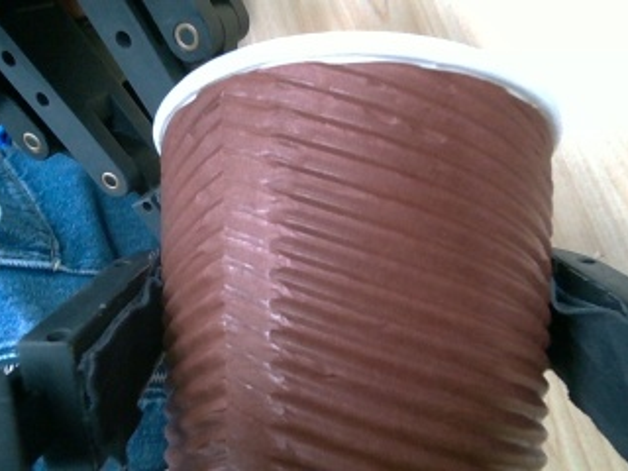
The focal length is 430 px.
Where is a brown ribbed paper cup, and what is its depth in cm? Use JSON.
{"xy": [356, 256], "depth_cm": 5.8}
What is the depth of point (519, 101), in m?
0.067
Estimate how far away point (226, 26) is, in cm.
8.7
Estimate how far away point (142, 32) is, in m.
0.085
